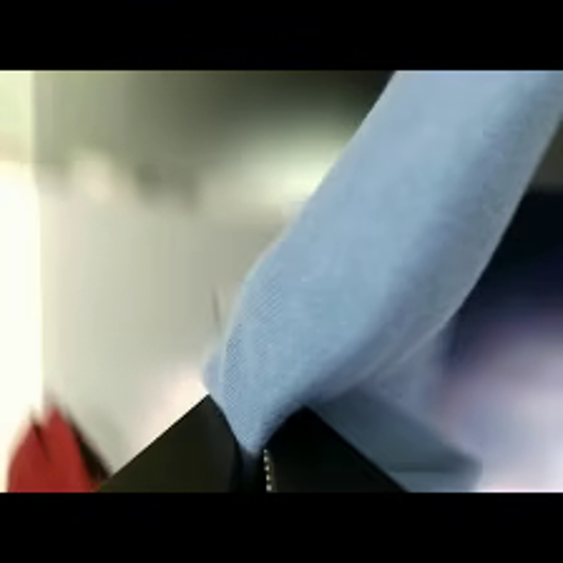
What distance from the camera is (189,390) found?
588 millimetres

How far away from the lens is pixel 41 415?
0.953 metres

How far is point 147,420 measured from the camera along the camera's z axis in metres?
0.663

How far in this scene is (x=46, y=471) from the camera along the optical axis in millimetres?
907

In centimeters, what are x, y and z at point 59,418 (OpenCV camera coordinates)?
(-28.9, 16.5, 89.7)

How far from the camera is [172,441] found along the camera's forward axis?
142mm

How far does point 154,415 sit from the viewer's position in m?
0.648

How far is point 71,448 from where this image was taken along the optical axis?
2.755 ft

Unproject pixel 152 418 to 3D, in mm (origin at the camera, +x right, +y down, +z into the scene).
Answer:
(-105, 120, 652)

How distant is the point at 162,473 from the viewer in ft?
0.424

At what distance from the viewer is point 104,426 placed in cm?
76.2

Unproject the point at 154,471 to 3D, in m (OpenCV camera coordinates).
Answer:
(-0.020, 0.036, 0.130)
